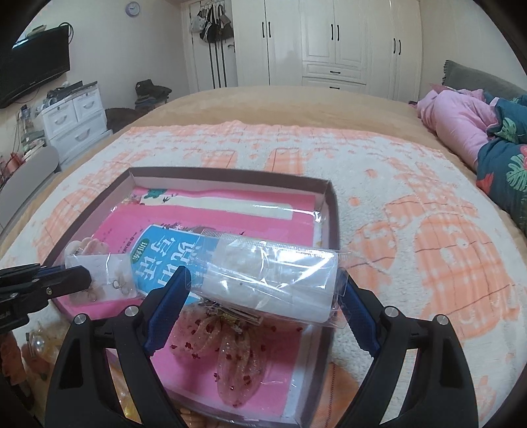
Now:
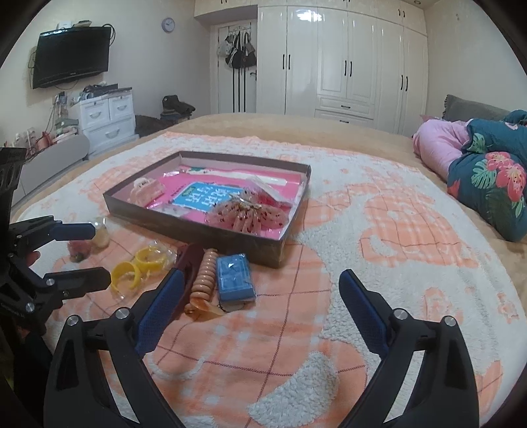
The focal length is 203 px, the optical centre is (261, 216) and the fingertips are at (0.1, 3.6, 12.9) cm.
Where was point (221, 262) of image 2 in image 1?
out of view
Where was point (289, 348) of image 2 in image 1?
out of view
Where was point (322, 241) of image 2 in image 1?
[366, 356]
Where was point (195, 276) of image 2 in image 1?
out of view
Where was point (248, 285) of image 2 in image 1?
out of view
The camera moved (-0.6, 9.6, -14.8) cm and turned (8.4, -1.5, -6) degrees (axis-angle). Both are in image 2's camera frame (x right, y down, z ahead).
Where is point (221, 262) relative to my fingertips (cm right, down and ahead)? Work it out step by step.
In image 1: out of view, so can't triangulate
Depth by eye: about 18.1 cm
Right of the camera: about -3.7 cm
Down from the camera: about 4.2 cm
From the fingertips = (right, down, depth) - fingertips = (-3.7, 4.2, 18.1) - (0.1, 3.6, 12.9) = (-3.8, 0.6, 5.2) cm
Between the fingers? no
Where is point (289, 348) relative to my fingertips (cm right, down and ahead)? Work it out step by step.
In image 1: out of view, so can't triangulate
Depth by eye: about 12.8 cm
Right of the camera: about 2.1 cm
Down from the camera: about 9.9 cm
From the fingertips = (right, down, depth) - fingertips = (2.1, 9.9, 12.8) - (0.1, 3.6, 12.9) = (2.0, 6.3, -0.1) cm
Between the fingers? no
